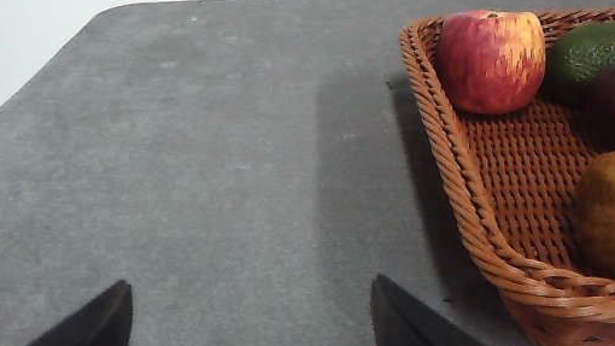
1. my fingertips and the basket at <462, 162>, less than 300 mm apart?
Yep
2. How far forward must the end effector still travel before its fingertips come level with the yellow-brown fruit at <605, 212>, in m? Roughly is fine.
0.12 m
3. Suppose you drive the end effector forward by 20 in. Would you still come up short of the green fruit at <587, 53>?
Nope
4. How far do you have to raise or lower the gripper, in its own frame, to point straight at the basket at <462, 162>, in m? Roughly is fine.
Down: 0.02 m
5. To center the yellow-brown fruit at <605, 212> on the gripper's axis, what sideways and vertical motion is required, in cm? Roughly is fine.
Right: 16 cm; down: 4 cm
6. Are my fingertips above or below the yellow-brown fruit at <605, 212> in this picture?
Below
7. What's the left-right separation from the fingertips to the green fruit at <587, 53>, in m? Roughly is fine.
Right: 0.22 m
